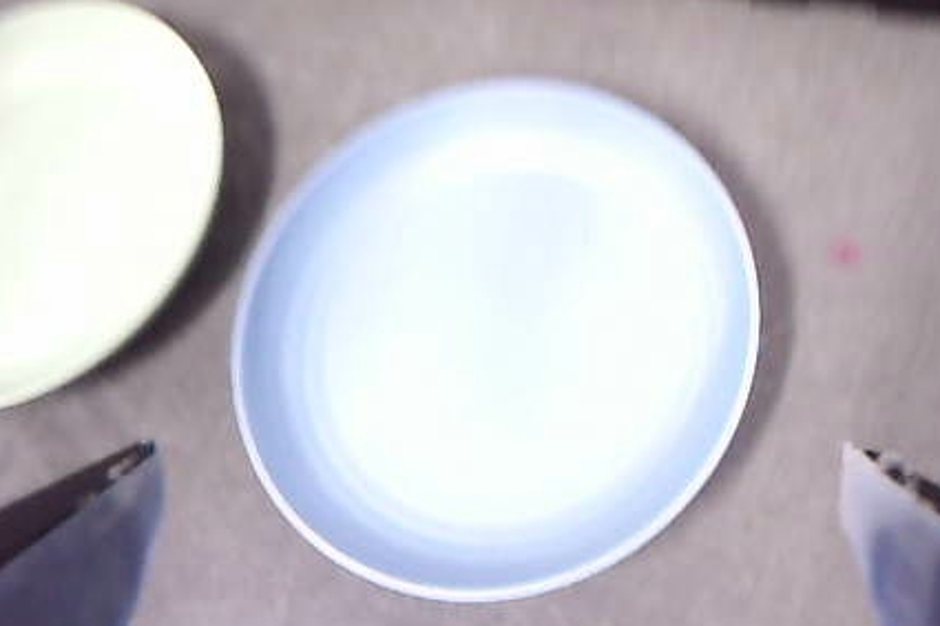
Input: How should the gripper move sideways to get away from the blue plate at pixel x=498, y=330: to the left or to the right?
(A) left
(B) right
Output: B
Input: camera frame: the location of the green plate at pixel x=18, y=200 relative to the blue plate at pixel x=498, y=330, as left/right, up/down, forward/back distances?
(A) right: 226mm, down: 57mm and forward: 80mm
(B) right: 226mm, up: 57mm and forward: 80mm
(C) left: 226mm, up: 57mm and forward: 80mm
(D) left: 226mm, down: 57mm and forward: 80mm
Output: C
